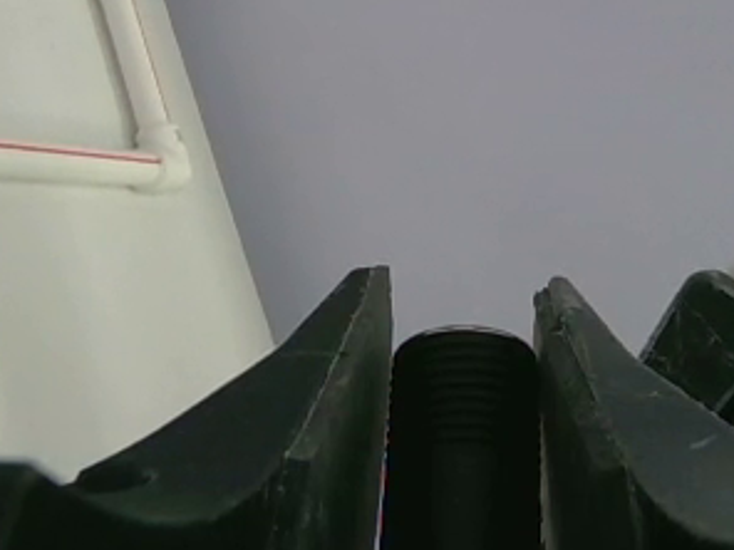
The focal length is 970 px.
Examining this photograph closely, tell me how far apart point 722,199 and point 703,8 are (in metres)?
0.159

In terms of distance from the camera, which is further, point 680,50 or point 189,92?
point 189,92

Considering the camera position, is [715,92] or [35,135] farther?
[715,92]

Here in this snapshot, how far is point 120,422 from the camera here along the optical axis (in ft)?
2.033

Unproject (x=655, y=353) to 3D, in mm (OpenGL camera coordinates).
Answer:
(59, -16, -196)

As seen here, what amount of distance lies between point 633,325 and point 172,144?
0.395 metres

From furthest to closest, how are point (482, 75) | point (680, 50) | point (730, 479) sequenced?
point (482, 75), point (680, 50), point (730, 479)

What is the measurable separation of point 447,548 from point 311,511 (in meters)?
0.043

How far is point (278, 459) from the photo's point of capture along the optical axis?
0.268ft

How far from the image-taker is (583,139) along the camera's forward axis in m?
0.799

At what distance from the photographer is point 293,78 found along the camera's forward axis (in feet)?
2.894

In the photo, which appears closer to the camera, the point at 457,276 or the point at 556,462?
the point at 556,462

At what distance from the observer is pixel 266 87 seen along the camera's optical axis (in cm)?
89.1

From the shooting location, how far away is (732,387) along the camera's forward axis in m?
0.188

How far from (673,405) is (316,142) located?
2.622 ft

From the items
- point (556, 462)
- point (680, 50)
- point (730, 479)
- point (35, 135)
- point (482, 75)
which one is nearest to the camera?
point (730, 479)

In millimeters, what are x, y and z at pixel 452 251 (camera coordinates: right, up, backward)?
(75, 21, -841)

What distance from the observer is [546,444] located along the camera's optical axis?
117 mm

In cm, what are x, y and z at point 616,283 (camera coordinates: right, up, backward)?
(20.7, -0.7, -79.6)

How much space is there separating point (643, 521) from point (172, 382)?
64.8 centimetres

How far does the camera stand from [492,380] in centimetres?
12.9

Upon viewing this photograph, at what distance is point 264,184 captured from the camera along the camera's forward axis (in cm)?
89.5

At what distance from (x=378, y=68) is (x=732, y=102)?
307 mm
